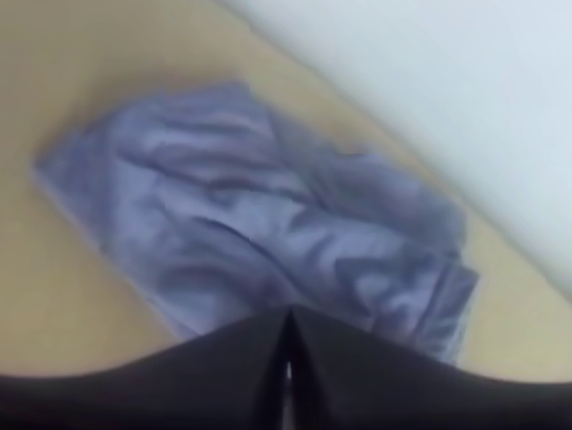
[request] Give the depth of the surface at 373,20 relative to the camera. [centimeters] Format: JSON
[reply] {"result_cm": 53.2}
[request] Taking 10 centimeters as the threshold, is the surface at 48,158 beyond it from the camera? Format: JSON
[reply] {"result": true}
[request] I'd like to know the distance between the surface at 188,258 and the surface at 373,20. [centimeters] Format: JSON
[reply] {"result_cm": 41.7}
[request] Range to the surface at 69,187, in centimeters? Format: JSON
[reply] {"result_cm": 28.6}
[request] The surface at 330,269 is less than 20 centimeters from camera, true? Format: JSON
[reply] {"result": false}
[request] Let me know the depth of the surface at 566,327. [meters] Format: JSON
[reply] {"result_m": 0.371}
